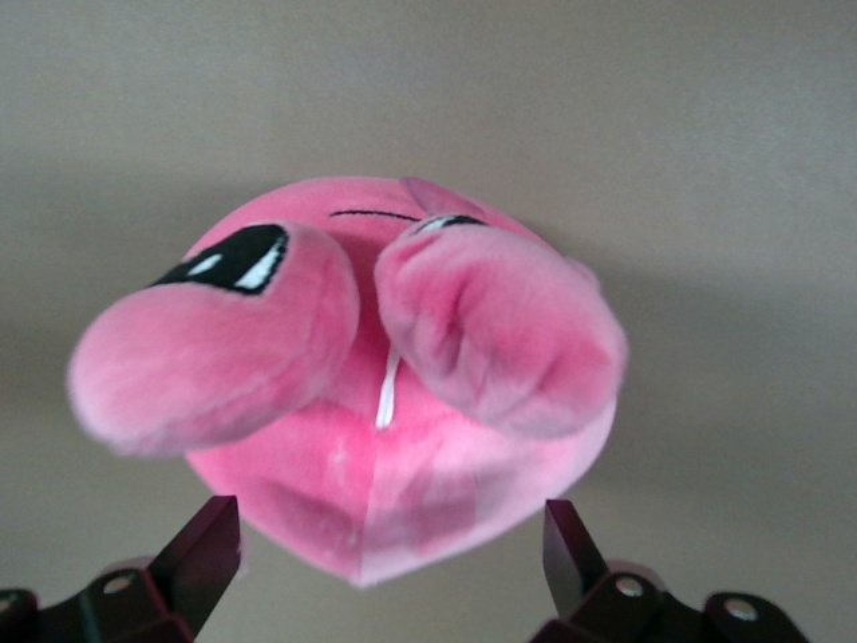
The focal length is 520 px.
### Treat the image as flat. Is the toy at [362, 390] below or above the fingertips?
above

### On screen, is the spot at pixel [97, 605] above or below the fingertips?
below

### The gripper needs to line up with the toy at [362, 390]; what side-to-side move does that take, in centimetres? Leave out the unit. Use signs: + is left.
0.6

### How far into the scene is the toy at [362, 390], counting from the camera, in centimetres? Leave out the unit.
12.6

